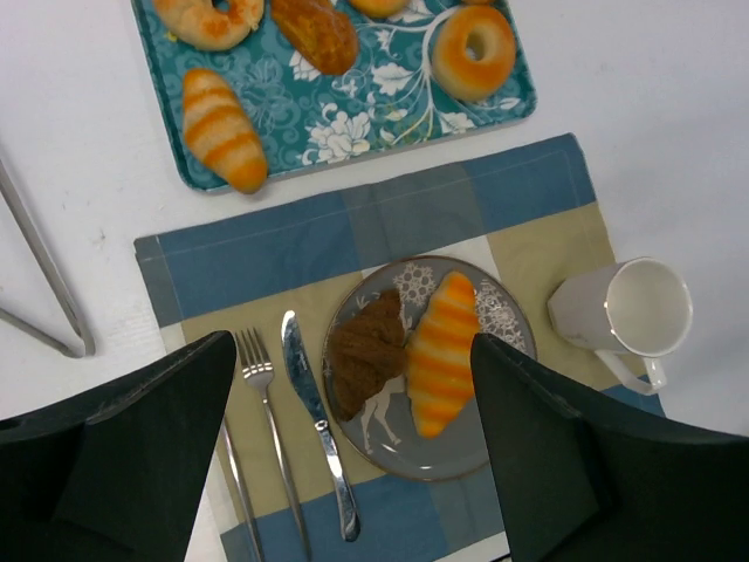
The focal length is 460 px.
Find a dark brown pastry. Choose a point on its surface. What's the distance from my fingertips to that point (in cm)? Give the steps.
Where the fingertips would meet: at (352, 340), depth ≈ 14.9 cm
Dark brown pastry: at (365, 351), depth ≈ 38.5 cm
Ahead = object depth - fingertip depth = 38.5 - 14.9 = 23.6 cm
Right of the fingertips ≈ 0.2 cm
Down from the fingertips ≈ 3.7 cm
Distance = sqrt(ahead^2 + right^2 + down^2) = sqrt(23.6^2 + 0.2^2 + 3.7^2) = 23.9 cm
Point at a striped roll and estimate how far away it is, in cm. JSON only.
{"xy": [441, 365], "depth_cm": 40.4}
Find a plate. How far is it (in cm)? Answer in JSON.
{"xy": [515, 334], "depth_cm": 46.1}
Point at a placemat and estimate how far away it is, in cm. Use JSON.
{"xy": [386, 217], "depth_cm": 46.2}
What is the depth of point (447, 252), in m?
0.469
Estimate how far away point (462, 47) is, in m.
0.452
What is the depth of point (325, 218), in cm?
44.9
